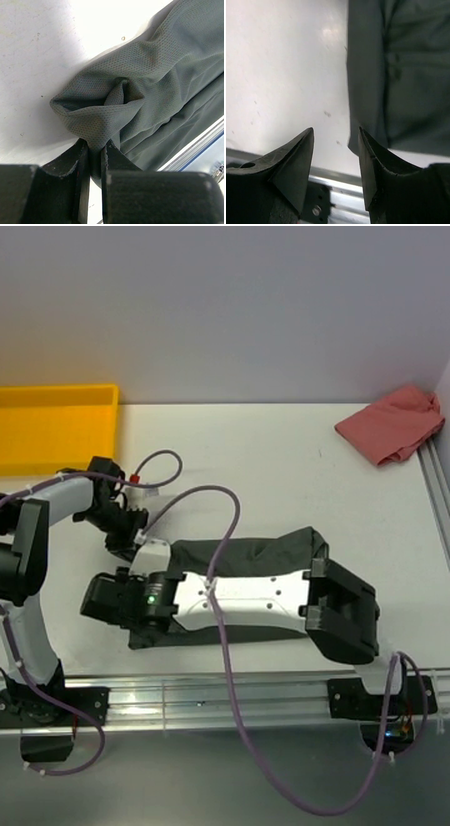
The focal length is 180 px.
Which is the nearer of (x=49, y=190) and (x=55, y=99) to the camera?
(x=49, y=190)

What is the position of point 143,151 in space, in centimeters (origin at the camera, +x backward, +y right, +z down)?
(-22.8, 3.9, 4.9)

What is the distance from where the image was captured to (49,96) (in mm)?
109

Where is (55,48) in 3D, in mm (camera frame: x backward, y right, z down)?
(-94, -30, -33)

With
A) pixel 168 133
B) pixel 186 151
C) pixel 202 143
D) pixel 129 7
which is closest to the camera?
pixel 129 7

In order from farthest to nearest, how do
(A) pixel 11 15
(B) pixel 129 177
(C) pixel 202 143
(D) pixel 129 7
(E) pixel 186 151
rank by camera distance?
(C) pixel 202 143 → (E) pixel 186 151 → (D) pixel 129 7 → (A) pixel 11 15 → (B) pixel 129 177

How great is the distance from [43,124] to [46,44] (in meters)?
0.053

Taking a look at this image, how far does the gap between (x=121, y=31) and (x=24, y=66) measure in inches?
2.37

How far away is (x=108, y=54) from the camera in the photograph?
0.116 metres

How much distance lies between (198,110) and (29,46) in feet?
0.677

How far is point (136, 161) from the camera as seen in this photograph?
230 millimetres

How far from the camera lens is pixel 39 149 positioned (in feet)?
0.427

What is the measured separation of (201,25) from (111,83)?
0.284 feet

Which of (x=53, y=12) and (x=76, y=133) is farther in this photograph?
(x=76, y=133)

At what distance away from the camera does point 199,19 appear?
5.47 inches

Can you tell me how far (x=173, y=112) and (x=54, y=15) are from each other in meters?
0.132

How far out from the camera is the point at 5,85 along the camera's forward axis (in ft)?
0.295

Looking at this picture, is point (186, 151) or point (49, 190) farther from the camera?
point (186, 151)

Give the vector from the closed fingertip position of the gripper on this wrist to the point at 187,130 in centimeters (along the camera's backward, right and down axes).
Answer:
(-10.0, 11.3, 0.6)

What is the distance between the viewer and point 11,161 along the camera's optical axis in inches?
4.78

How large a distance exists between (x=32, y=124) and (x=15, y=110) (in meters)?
0.016

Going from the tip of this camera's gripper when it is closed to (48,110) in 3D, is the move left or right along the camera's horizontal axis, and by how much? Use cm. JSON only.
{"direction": "left", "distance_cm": 2.9}

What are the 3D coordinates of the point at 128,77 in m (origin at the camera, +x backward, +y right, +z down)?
(-0.127, 0.011, -0.024)

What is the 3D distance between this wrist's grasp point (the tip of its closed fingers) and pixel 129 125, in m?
0.028

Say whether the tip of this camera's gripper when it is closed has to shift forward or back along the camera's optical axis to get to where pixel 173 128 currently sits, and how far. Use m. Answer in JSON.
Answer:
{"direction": "forward", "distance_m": 0.066}

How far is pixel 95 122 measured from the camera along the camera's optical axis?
0.117 m

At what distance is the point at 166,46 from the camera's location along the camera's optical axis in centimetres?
12.4
